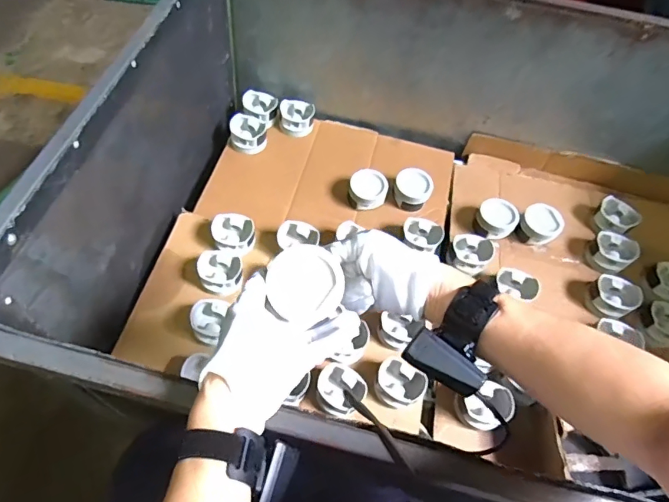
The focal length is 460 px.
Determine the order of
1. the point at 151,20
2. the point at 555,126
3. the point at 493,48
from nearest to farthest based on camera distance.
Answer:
1. the point at 151,20
2. the point at 493,48
3. the point at 555,126

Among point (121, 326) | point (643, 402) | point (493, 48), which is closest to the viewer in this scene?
point (643, 402)

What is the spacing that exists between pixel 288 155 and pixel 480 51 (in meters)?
0.424

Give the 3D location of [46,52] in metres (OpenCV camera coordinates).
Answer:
(-0.954, -0.656, 1.470)

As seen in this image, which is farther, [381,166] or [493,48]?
[381,166]

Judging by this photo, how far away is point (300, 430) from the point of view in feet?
1.289

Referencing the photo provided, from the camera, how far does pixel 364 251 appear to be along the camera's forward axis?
446mm

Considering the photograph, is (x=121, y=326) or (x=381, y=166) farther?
(x=381, y=166)

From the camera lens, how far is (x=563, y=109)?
36.78 inches

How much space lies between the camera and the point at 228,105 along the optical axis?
102.2cm

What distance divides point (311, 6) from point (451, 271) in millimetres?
654

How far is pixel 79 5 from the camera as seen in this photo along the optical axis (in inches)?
64.78

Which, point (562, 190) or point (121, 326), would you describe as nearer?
point (121, 326)

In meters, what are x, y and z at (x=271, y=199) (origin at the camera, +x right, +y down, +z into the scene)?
(-0.130, -0.106, 0.939)

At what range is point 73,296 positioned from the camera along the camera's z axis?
24.14 inches

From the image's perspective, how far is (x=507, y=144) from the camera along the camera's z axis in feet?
3.386

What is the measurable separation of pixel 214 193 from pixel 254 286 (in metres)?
0.532

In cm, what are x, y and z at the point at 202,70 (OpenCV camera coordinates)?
(-25.1, -34.2, 85.7)

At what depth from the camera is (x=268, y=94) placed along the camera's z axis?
1014 millimetres

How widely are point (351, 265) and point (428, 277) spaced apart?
8.4cm

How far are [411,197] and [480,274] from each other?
0.653ft

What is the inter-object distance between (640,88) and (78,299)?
101.4 cm

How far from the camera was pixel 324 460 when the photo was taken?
1.417 feet
